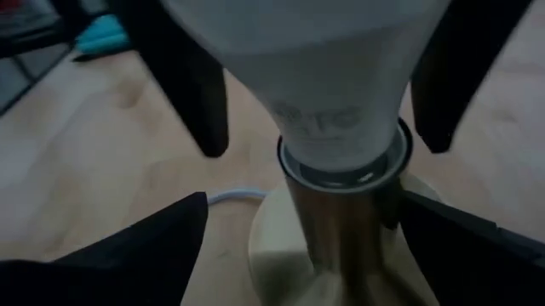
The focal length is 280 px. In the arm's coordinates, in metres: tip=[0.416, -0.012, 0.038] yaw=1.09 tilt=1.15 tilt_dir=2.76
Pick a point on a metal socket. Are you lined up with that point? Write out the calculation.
Metal socket: at (336, 222)
Going straight down, the gripper lands at: (300, 201)
Offset right in the picture ≈ 0.012 m
Offset up in the picture ≈ -0.017 m
Picture right, in the arm's axes = (cos(yaw), sin(yaw)) = (cos(1.09), sin(1.09)) = (0.462, 0.887)
Picture up, in the arm's axes = (-sin(yaw), cos(yaw)) = (-0.887, 0.462)
Move = offset right · picture right + offset up · picture up = 0.012 · (0.462, 0.887) + (-0.017) · (-0.887, 0.462) = (0.021, 0.003) m
New position = tip + move = (0.416, -0.012) + (0.021, 0.003) = (0.437, -0.009) m
Length of the move = √(0.021² + 0.003²) = 0.021 m
Lined up (within 0.02 m)? 0.021 ≥ 0.02, so no
